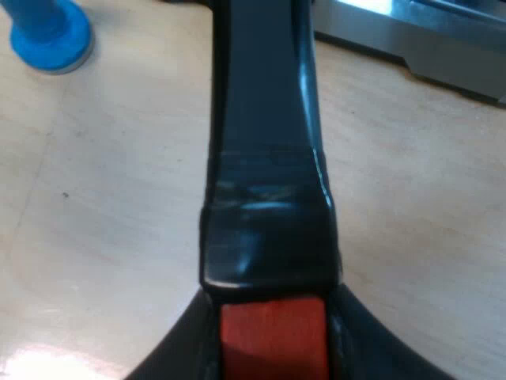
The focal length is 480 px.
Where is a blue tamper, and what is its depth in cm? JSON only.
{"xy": [49, 36], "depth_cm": 29.7}
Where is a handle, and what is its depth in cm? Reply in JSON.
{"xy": [265, 158], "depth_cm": 9.0}
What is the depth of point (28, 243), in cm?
29.4
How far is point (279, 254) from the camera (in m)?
0.086
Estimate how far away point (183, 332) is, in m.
0.083
